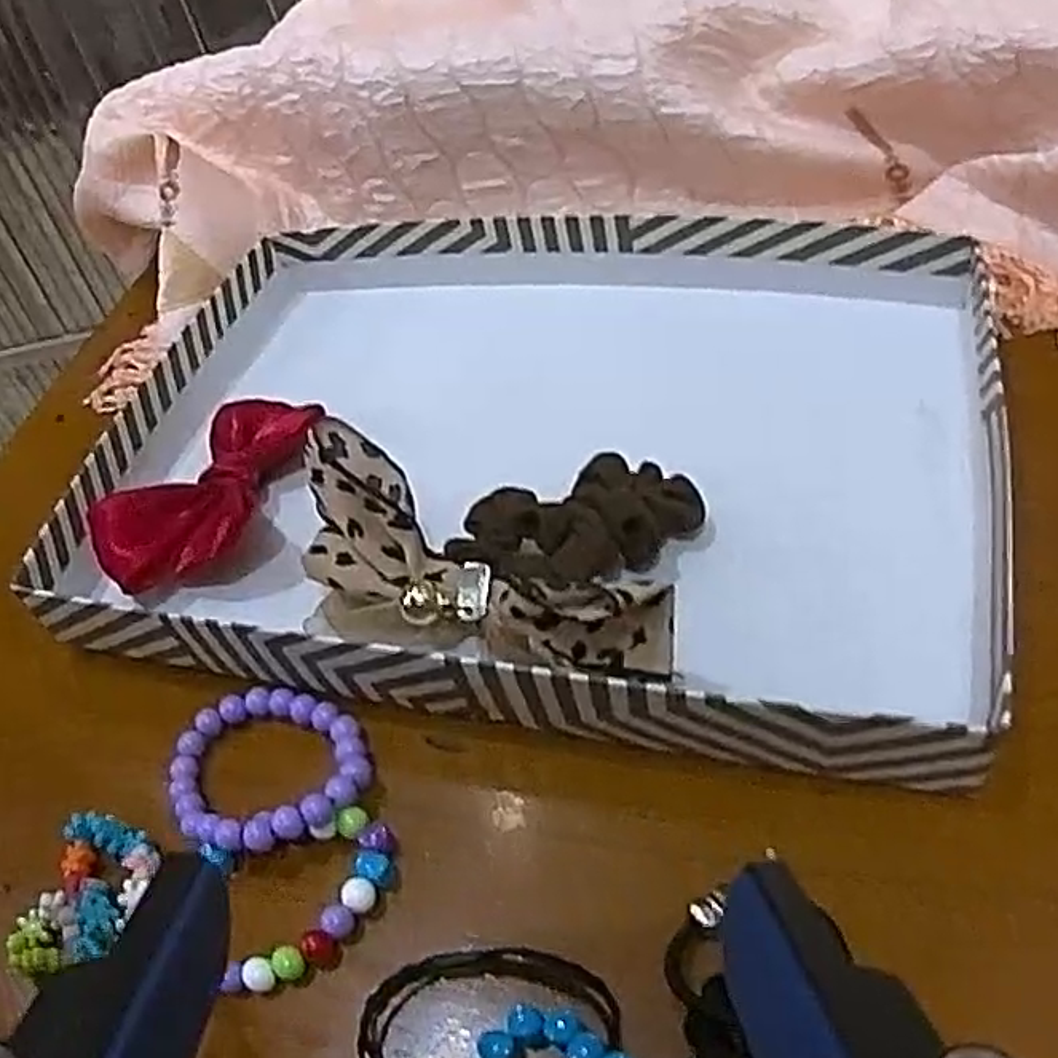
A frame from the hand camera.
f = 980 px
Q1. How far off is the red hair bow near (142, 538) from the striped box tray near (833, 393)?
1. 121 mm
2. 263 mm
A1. 2.

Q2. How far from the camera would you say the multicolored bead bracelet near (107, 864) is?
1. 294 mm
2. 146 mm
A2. 1.

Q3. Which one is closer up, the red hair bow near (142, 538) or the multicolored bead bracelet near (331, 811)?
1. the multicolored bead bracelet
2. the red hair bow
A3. 1.

